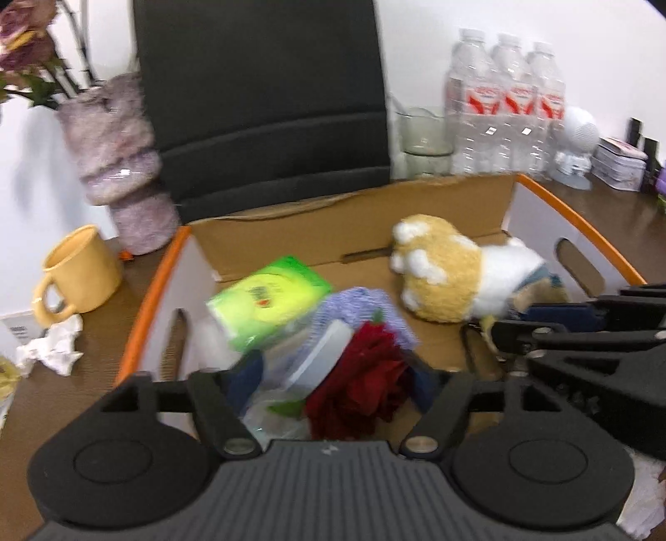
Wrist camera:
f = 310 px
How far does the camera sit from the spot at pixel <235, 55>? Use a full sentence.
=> Along the camera's viewing axis, the spot at pixel <235, 55> is 0.240m out.
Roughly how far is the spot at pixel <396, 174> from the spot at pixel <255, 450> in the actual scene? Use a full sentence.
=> The real-world distance between the spot at pixel <396, 174> and the spot at pixel <255, 450> is approximately 0.426m.
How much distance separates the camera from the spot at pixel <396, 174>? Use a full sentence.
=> From where the picture was taken, the spot at pixel <396, 174> is about 0.425m away.
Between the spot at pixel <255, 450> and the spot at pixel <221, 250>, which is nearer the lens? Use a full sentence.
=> The spot at pixel <221, 250> and the spot at pixel <255, 450> differ in depth, and the closer of them is the spot at pixel <255, 450>.
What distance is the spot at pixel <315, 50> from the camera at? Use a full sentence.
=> Along the camera's viewing axis, the spot at pixel <315, 50> is 0.242m out.
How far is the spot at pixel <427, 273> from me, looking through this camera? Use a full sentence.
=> Relative to the camera, the spot at pixel <427, 273> sits at a depth of 0.199m.
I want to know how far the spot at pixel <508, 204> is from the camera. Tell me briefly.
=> The scene depth at the spot at pixel <508, 204> is 0.286m.
